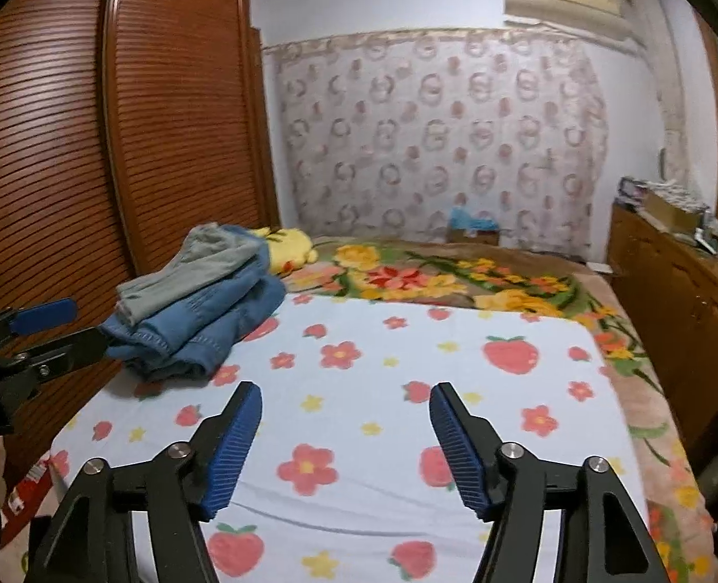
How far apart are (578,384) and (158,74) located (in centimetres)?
122.5

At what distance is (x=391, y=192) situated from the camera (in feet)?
6.805

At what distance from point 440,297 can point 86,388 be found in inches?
45.00

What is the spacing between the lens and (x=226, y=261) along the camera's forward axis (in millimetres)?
424

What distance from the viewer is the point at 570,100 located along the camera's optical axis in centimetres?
139.9

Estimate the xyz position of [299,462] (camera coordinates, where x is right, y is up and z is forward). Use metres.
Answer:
(-0.056, -0.165, 0.274)

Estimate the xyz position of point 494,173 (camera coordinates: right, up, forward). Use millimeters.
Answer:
(861, 756, 1813)

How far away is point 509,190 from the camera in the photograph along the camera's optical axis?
182.2cm

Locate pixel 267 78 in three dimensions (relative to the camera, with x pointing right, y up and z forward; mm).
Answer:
(-642, 1575, 1901)

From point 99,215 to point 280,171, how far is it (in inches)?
66.98

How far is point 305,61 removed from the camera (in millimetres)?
1785

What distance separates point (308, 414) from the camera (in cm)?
32.9

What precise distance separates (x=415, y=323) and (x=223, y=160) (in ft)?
3.246

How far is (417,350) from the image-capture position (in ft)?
1.379

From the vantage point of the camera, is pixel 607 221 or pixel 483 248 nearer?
pixel 483 248

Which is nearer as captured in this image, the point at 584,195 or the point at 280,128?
the point at 584,195

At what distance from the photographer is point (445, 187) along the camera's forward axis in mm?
1957

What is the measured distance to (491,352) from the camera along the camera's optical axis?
1.323 ft

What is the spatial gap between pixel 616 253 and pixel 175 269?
88.90 inches

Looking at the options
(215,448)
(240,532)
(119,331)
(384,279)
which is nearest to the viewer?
(215,448)

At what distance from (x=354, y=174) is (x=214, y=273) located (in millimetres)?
1864

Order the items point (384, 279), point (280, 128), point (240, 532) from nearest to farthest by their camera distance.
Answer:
point (240, 532) → point (384, 279) → point (280, 128)

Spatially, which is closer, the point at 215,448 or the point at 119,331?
the point at 215,448
